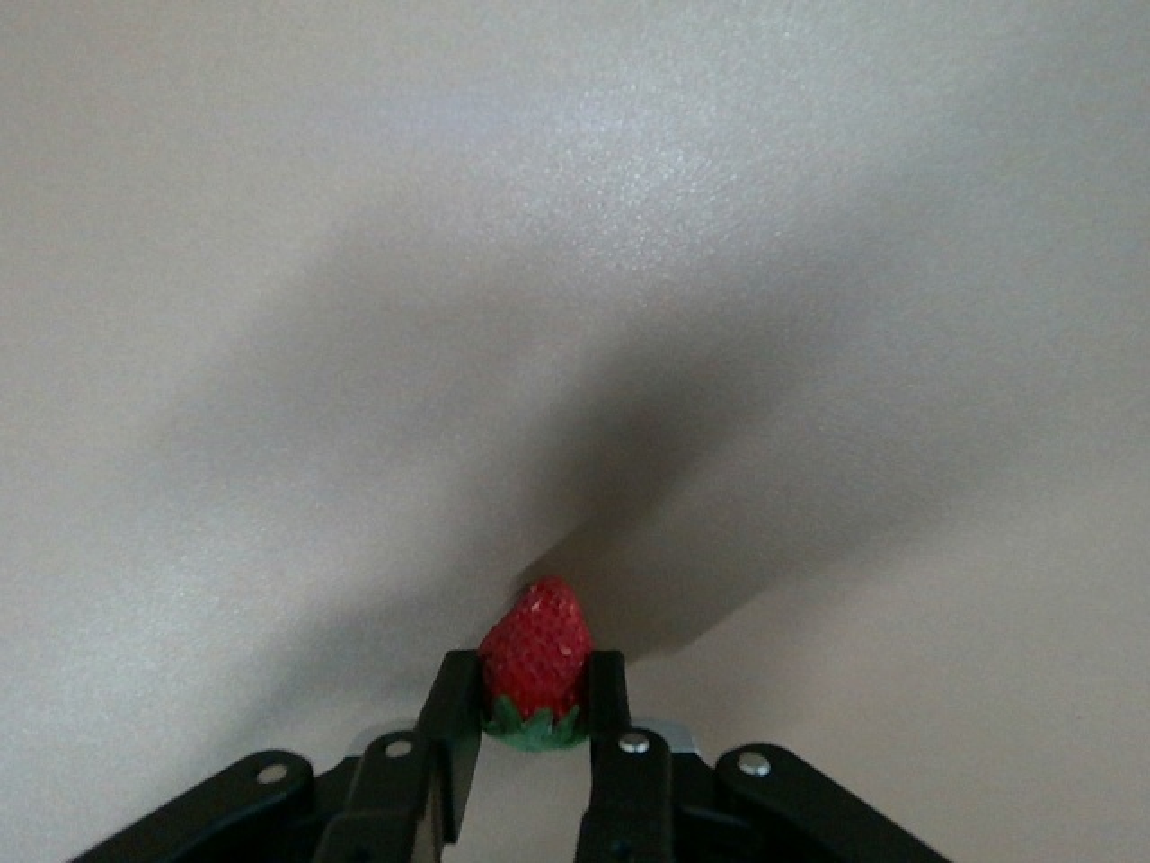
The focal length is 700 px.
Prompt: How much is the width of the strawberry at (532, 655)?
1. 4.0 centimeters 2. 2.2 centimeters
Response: 2. 2.2 centimeters

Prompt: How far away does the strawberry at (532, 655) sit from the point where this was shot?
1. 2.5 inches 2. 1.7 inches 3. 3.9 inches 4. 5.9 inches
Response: 4. 5.9 inches

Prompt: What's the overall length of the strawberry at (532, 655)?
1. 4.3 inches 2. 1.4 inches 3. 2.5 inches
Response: 2. 1.4 inches

